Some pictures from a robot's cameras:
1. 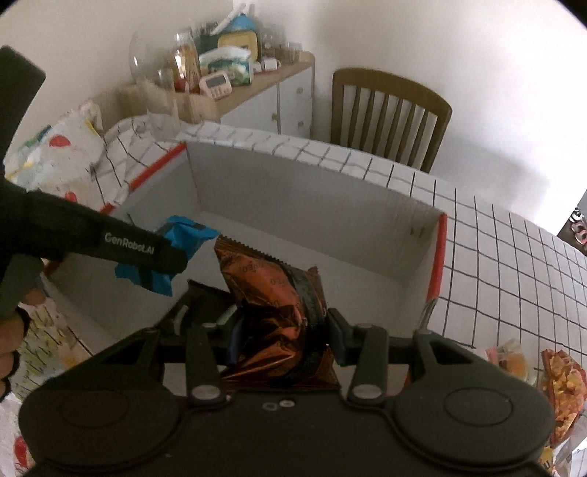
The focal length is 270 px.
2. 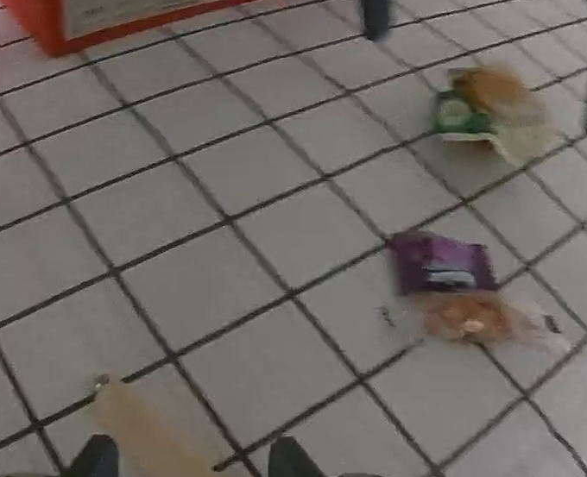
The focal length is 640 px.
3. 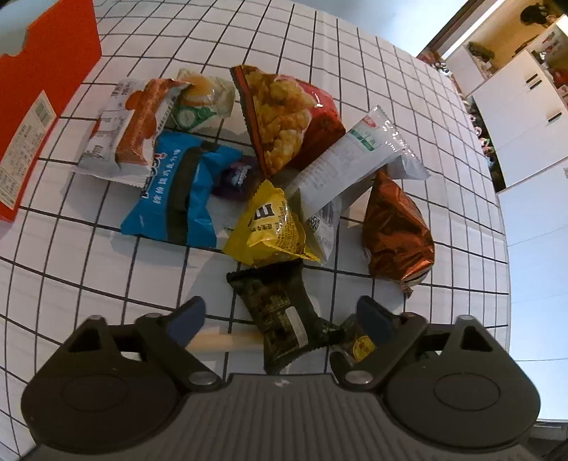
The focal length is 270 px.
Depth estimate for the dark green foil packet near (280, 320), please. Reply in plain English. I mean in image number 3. The dark green foil packet near (280, 320) is at a depth of 5.8 inches.
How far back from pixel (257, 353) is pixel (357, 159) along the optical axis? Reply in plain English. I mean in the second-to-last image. The distance from the camera to pixel (357, 159) exceeds that to pixel (257, 353) by 2.6 inches.
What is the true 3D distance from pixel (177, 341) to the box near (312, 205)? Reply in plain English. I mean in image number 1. Going straight from pixel (177, 341) to the box near (312, 205) covers 7.7 inches.
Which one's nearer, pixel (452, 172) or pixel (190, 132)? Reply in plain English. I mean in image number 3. Of pixel (452, 172) and pixel (190, 132), the shallower in depth is pixel (190, 132).
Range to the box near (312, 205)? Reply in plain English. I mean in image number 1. The scene depth at the box near (312, 205) is 10.0 inches.
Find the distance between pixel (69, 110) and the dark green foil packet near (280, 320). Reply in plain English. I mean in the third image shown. The distance of pixel (69, 110) from the dark green foil packet near (280, 320) is about 10.1 inches.
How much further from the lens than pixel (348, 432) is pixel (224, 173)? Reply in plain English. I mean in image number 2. The camera's distance to pixel (224, 173) is greater than its distance to pixel (348, 432) by 2.3 inches.
